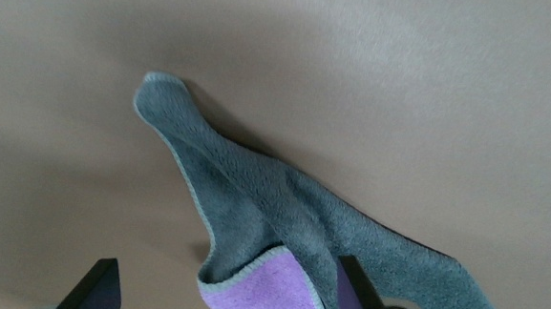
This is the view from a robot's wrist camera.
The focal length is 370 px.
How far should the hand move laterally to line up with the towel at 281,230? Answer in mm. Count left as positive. -27
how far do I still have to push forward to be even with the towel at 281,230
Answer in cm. 5.5
